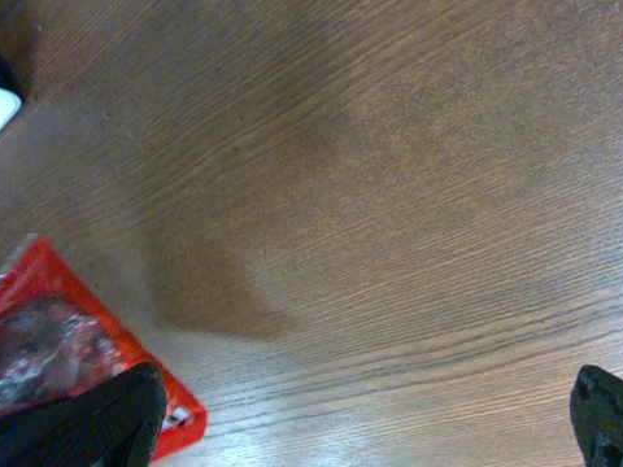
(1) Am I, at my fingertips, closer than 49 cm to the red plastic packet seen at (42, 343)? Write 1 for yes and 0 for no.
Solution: 1
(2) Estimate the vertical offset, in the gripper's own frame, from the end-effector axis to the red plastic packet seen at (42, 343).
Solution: down by 8.8 cm
